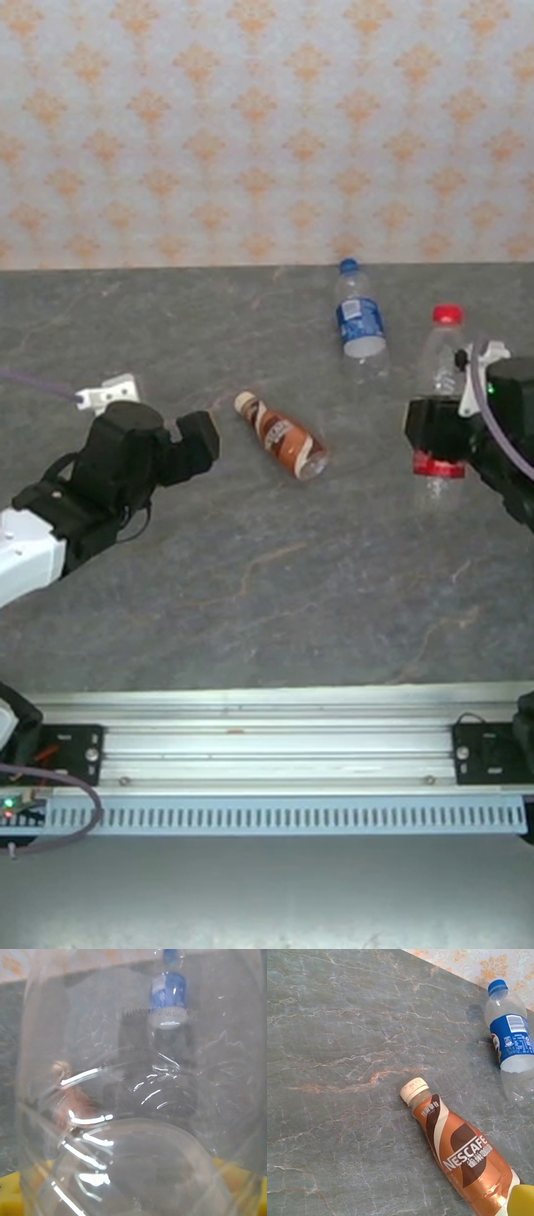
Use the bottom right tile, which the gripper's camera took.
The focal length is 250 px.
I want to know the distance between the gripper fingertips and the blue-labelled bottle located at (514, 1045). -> 35.8 cm
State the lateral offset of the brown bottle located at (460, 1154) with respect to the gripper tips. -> 7.5 cm right
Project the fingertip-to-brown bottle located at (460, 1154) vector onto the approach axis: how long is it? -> 13.1 cm
